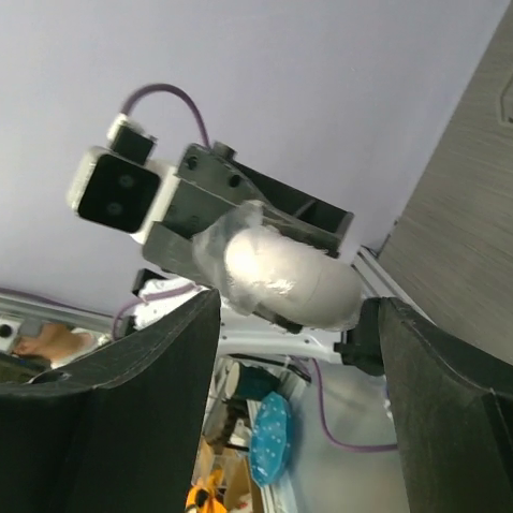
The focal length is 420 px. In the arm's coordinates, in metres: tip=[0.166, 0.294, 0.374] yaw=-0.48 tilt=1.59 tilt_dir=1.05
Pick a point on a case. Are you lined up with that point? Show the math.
Case: pixel (282, 277)
Going straight down, the gripper lands at: (297, 305)
Gap right in the image ≈ 0.009 m (measured in the arm's xy plane; from this camera angle, the point appears left of the landing spot)
Gap up in the image ≈ 0.001 m
Image right, in the arm's axes = (cos(yaw), sin(yaw)) = (cos(-0.48), sin(-0.48)) = (0.887, -0.462)
Image up, in the arm's axes = (-sin(yaw), cos(yaw)) = (0.462, 0.887)
Move = gap right * image right + gap up * image up = 0.009 * (0.887, -0.462) + 0.001 * (0.462, 0.887) = (0.008, -0.003) m
Target = tip + move = (0.166, 0.294) + (0.008, -0.003) = (0.174, 0.291) m
Length of the move = sqrt(0.008^2 + (-0.003)^2) = 0.009 m
Lined up (within 0.02 m)? 0.009 < 0.02, so yes
